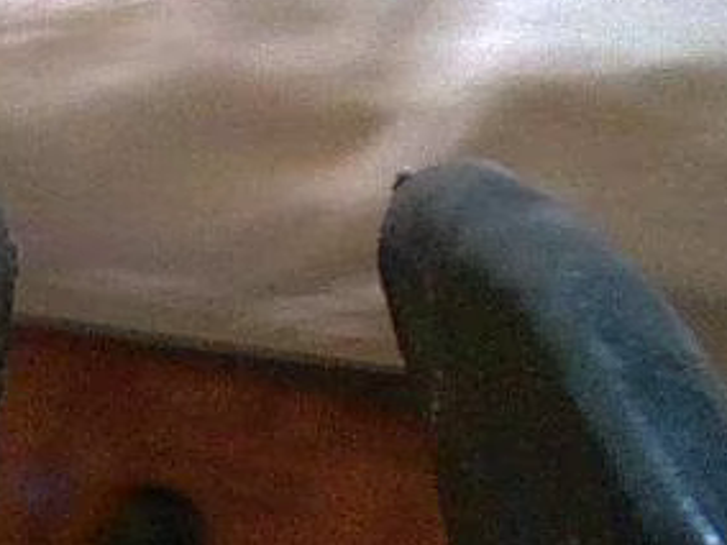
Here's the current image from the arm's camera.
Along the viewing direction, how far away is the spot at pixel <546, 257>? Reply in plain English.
Around 7.6 cm.

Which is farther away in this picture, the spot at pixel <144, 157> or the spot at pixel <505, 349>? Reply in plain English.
The spot at pixel <144, 157> is further away.

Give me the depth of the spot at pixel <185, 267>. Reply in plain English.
That's 31.0 cm.

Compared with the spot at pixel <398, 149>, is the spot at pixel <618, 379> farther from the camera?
No

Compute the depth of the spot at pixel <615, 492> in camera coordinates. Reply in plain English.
6.3 cm, roughly.

